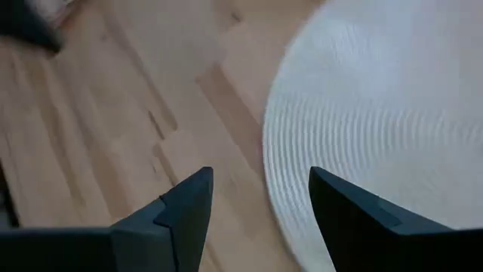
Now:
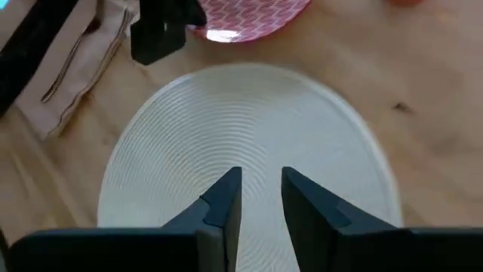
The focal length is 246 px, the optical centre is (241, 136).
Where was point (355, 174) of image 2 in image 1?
[368, 98]
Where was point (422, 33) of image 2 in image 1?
out of view
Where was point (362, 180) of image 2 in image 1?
[374, 106]
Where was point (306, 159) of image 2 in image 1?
[315, 77]
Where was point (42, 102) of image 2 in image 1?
out of view
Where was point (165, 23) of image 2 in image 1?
out of view
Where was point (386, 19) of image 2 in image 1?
out of view
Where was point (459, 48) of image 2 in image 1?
out of view
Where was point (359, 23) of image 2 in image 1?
out of view
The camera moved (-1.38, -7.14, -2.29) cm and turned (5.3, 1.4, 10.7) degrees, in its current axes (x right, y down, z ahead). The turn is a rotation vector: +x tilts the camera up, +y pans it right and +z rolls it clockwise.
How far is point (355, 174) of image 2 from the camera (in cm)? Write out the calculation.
Same point in image 1: (368, 98)
Lens distortion: small
With the camera's turn undone = (368, 98) rotated by (-5.3, -1.4, -10.7) degrees = (352, 100)
Parallax in y = 100 - 174 = -74 px
Pixels from centre = 100 - 136 = -36 px
Depth = (focal length * move down - pixels from centre * move ahead) / parallax = (246 * (-7.14) - (-36) * (-2.29)) / (-74) = (-1756.44 - 82.44) / (-74) = -1838.88 / (-74) = 24.8 cm
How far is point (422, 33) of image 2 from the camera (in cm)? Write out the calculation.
Same point in image 1: out of view, so can't triangulate
Depth ~ 24.7 cm
